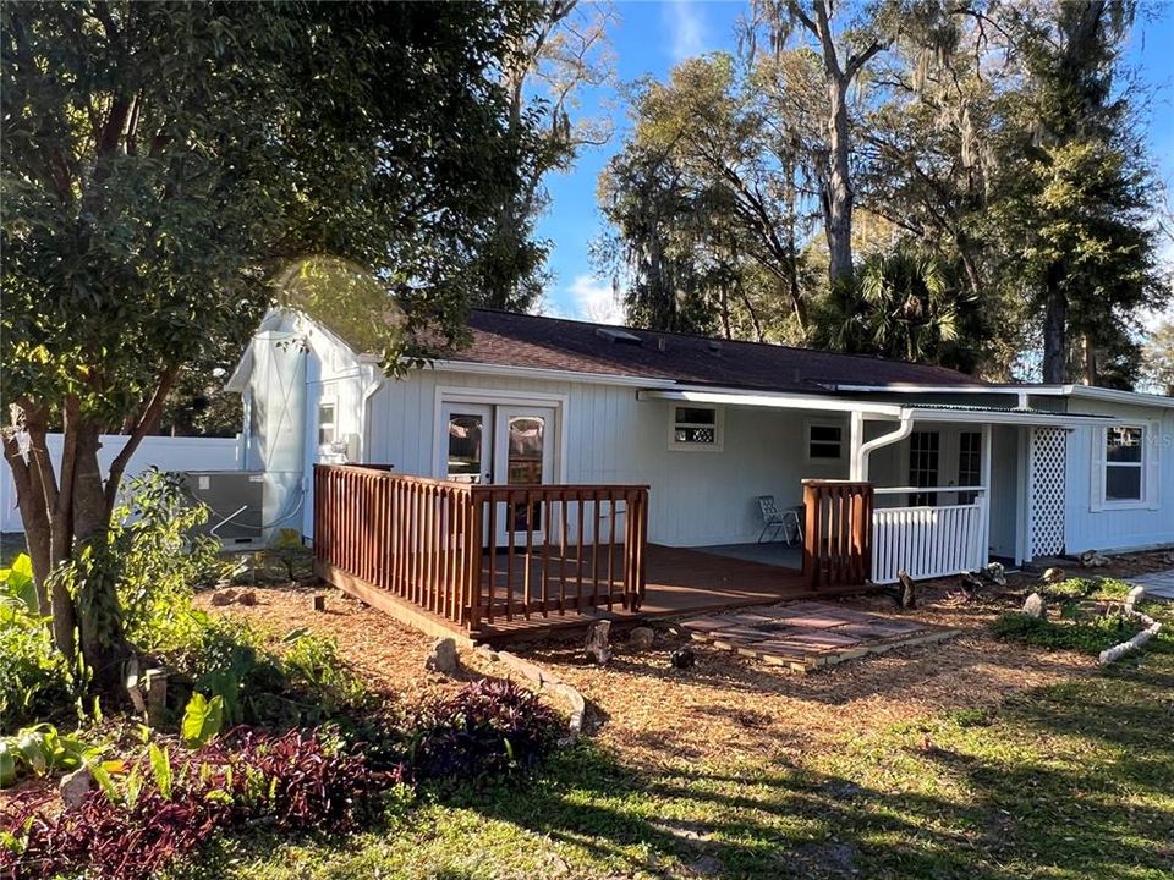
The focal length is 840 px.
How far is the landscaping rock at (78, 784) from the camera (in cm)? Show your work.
Edges: (59, 796), (93, 781)
Physical size ≈ 15.8 cm
Size in the image = √((93 − 59)² + (796 − 781)²) = 37 px
Distance = focal length × physical size ÷ size in the image = 840 × 15.8 ÷ 37 = 358.7 cm
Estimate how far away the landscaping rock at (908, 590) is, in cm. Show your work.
Edges: (906, 572), (908, 609)
Physical size ≈ 38.2 cm
Size in the image = √((908 − 906)² + (609 − 572)²) = 37 px
Distance = focal length × physical size ÷ size in the image = 840 × 38.2 ÷ 37 = 867.2 cm
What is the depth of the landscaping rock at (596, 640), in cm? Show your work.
Edges: (598, 620), (598, 665)
Physical size ≈ 33.6 cm
Size in the image = 665 − 620 = 45 px
Distance = focal length × physical size ÷ size in the image = 840 × 33.6 ÷ 45 = 627.2 cm
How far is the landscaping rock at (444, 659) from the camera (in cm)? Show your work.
Edges: (447, 637), (447, 676)
Physical size ≈ 26.2 cm
Size in the image = 676 − 637 = 39 px
Distance = focal length × physical size ÷ size in the image = 840 × 26.2 ÷ 39 = 564.3 cm
